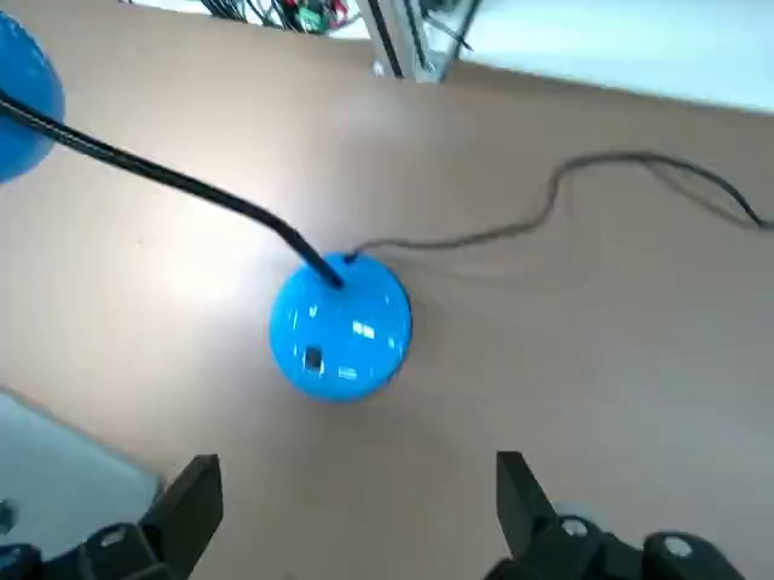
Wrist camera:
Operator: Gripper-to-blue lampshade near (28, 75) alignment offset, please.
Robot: Left by 0.172 m, then up by 0.153 m.
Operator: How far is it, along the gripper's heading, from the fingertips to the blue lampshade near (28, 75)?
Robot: 0.095 m.
